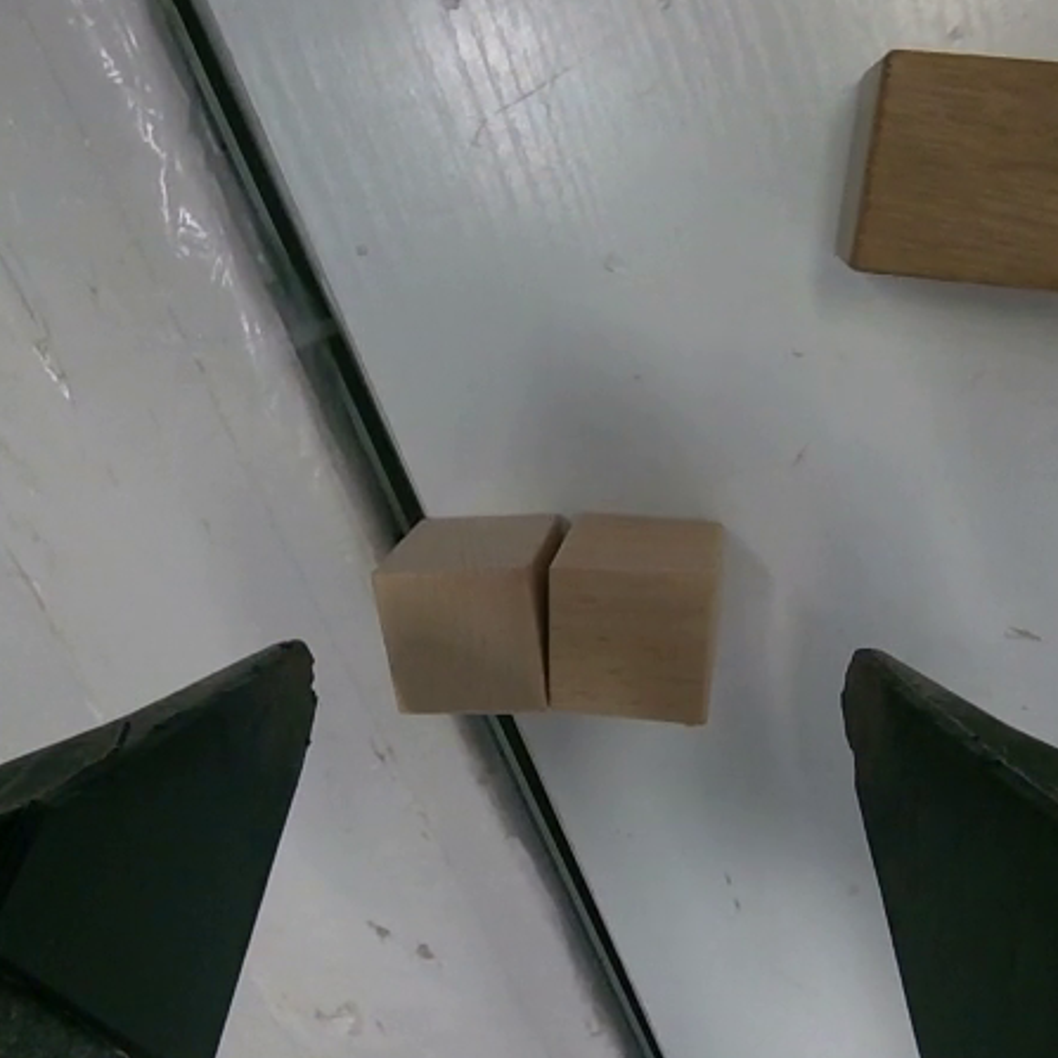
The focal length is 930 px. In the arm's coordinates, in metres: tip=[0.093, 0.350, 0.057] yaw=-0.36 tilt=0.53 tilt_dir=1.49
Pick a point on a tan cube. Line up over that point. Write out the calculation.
Tan cube: pixel (633, 583)
Going straight down, the gripper lands at: (595, 620)
Gap right in the image: about 0.007 m
Gap up in the image: about 0.008 m
Image right, in the arm's axes = (cos(yaw), sin(yaw)) = (cos(-0.36), sin(-0.36)) = (0.936, -0.352)
Image up, in the arm's axes = (-sin(yaw), cos(yaw)) = (0.352, 0.936)
Move = gap right * image right + gap up * image up = 0.007 * (0.936, -0.352) + 0.008 * (0.352, 0.936) = (0.009, 0.005) m
New position = tip + move = (0.093, 0.350) + (0.009, 0.005) = (0.102, 0.355) m
Length of the move = sqrt(0.009^2 + 0.005^2) = 0.010 m
Lined up to begin with (within 0.02 m)? 0.010 < 0.02, so yes
